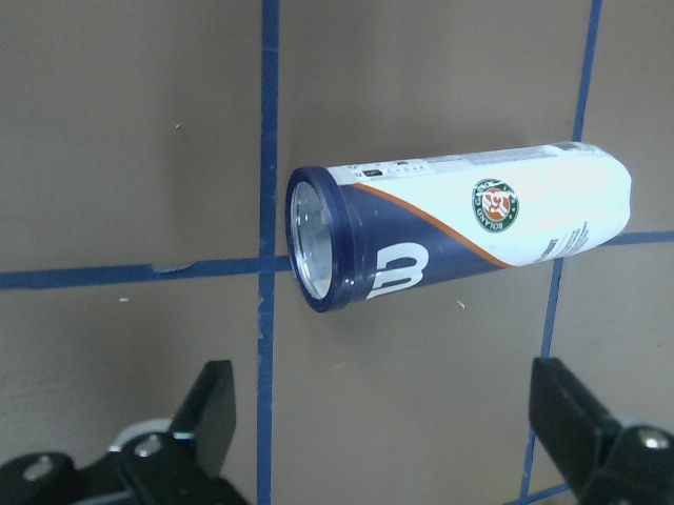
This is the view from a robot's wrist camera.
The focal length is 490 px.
How far from the tips of my gripper is the can at 375,230, in cm? Format: JSON
Answer: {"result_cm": 8.9}
